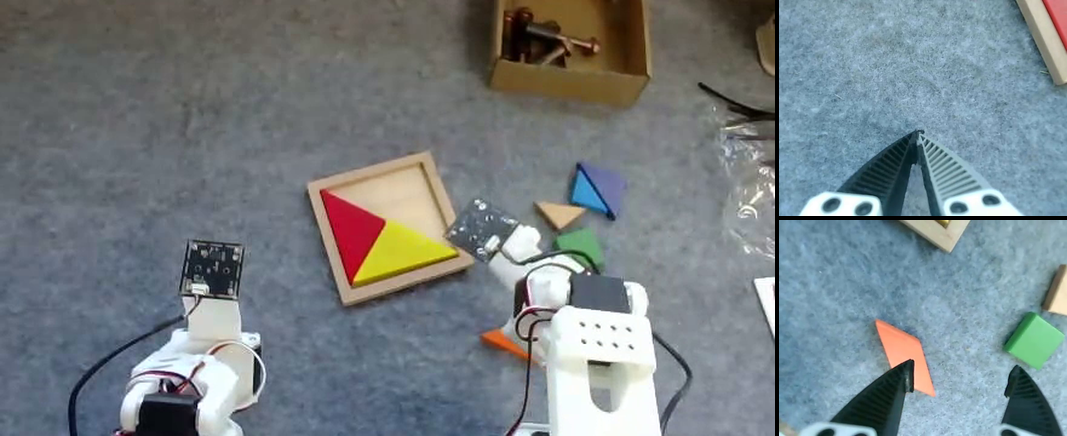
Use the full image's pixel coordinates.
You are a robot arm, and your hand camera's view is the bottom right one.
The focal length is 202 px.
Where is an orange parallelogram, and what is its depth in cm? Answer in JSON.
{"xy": [902, 351], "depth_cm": 14.1}
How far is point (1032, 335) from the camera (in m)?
0.154
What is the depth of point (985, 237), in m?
0.136
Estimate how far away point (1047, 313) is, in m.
0.161
